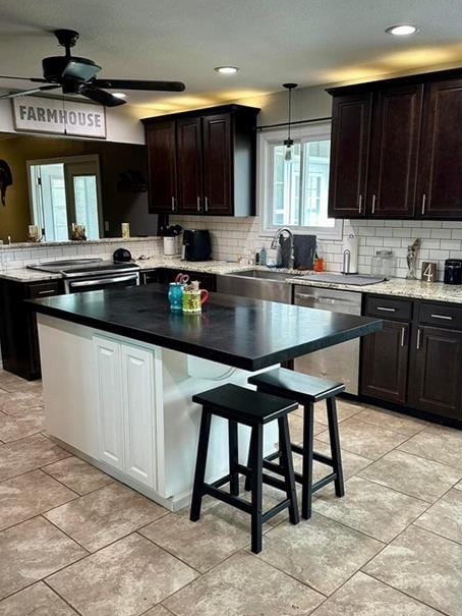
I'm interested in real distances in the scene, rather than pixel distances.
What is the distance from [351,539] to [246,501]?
0.53 metres

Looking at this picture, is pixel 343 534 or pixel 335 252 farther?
pixel 335 252

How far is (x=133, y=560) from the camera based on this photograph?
2.40 meters

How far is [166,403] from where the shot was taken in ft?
8.85

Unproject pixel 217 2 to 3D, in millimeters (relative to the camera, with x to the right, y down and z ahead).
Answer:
(-67, -1522, 2860)

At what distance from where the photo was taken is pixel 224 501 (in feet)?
8.29

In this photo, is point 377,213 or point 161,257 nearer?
point 377,213

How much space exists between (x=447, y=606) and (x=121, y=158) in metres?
5.20

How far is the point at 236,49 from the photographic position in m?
3.72

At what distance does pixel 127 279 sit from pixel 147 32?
2498 millimetres

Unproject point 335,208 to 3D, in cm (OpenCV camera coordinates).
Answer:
(84, -80, 454)

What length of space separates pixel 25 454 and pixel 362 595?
2.22 meters

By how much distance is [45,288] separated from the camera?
15.7ft

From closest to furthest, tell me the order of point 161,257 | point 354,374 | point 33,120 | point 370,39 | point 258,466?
point 258,466 → point 370,39 → point 354,374 → point 33,120 → point 161,257

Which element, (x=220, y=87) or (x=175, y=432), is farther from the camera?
(x=220, y=87)

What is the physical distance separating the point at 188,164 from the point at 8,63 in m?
2.01

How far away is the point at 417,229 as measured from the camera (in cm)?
441

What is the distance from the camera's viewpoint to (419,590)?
220cm

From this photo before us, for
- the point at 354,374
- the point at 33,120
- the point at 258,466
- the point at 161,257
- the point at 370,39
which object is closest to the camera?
the point at 258,466

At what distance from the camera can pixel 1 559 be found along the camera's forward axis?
2.44 metres

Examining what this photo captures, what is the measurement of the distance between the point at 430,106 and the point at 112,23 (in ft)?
7.03

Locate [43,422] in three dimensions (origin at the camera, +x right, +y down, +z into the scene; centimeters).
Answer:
(-133, 81, 398)

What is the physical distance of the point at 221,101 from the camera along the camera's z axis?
5.69 meters
